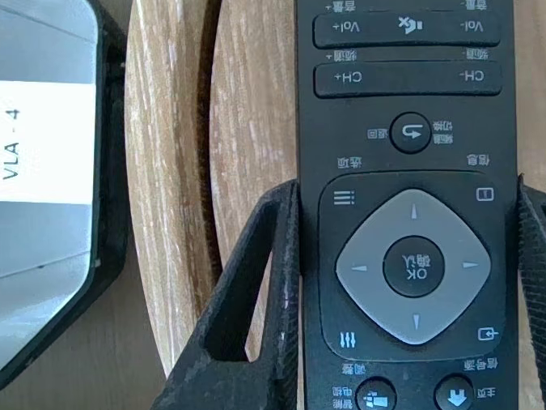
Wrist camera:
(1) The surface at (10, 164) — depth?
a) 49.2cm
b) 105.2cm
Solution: a)
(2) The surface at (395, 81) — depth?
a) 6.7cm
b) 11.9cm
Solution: b)
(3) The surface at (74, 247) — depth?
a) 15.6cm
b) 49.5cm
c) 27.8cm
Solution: b)
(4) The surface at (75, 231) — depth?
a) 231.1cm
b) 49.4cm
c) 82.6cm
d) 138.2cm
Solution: b)
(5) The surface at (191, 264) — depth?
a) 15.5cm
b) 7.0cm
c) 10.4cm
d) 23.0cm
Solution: a)
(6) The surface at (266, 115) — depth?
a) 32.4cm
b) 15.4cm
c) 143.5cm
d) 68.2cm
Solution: b)
